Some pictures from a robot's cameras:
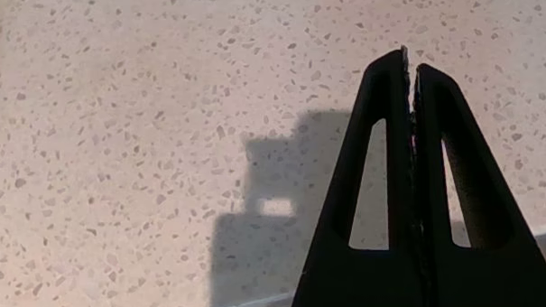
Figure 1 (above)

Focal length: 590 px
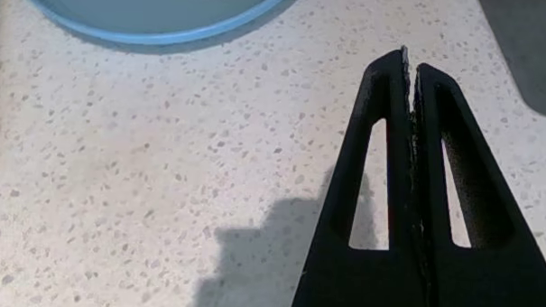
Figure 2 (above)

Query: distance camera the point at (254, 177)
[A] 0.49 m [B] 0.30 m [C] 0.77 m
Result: B
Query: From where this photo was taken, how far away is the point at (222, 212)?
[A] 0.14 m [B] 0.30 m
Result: B
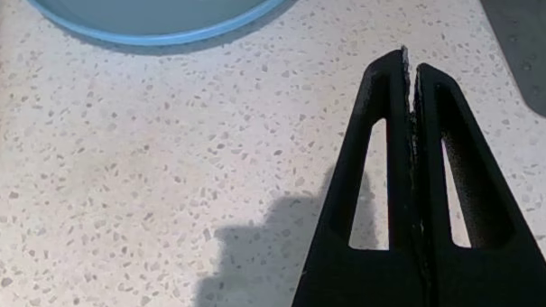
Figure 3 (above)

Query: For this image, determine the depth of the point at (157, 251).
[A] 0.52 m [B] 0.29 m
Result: B
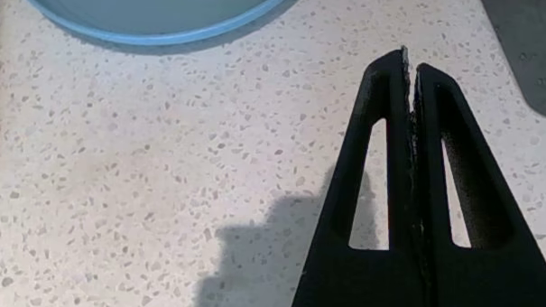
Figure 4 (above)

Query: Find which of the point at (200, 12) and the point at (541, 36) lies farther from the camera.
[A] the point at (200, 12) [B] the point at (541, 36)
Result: B
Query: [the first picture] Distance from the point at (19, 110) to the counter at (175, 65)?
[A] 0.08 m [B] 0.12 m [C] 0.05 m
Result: A
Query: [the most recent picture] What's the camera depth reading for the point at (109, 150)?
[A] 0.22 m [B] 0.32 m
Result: B
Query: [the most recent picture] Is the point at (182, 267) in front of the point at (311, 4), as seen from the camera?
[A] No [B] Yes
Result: B
